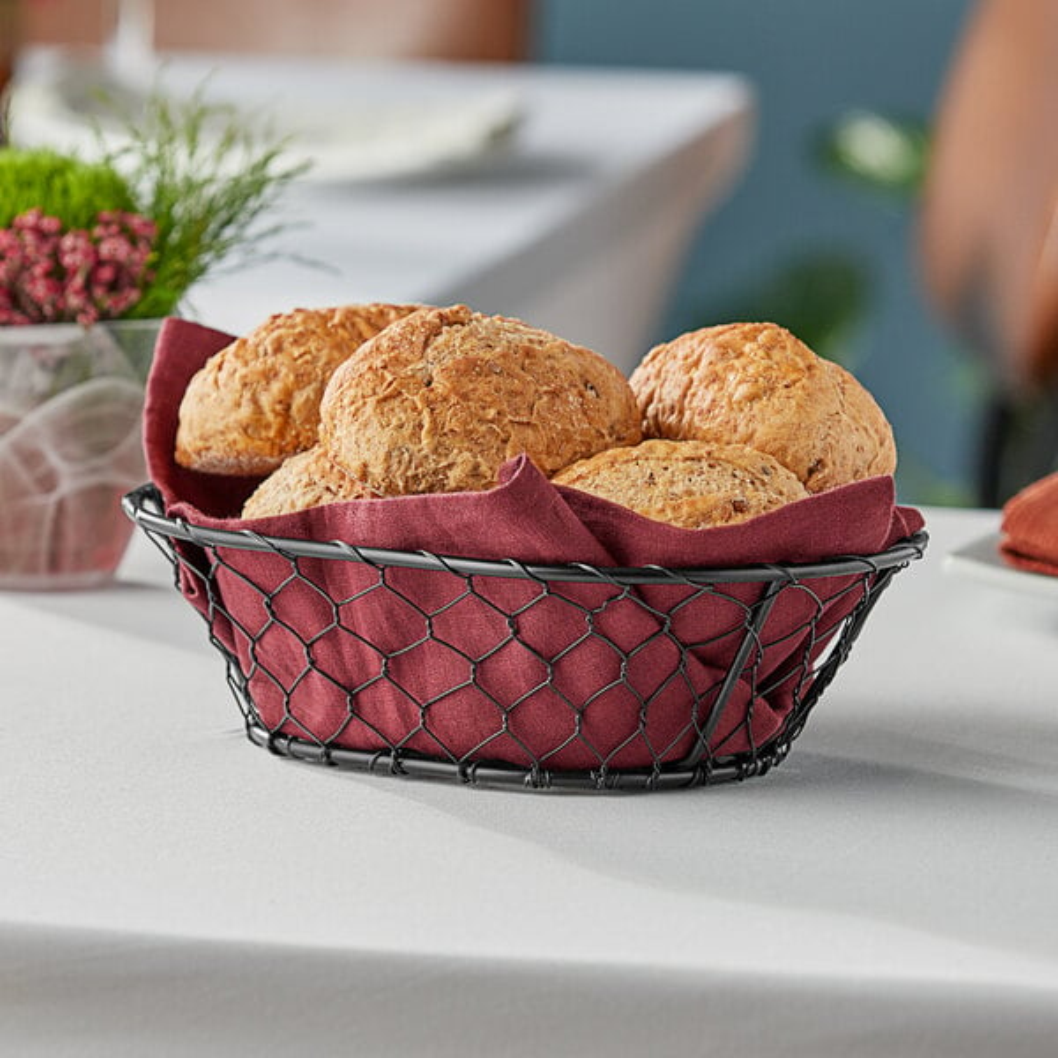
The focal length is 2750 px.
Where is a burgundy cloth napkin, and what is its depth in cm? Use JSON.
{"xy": [510, 628], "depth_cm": 80.0}
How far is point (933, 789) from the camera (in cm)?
84.4
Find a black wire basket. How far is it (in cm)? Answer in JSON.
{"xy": [519, 655], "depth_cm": 80.3}
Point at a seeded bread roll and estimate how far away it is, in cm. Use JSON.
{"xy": [471, 404], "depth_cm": 82.1}
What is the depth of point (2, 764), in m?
0.845
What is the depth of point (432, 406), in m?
0.819
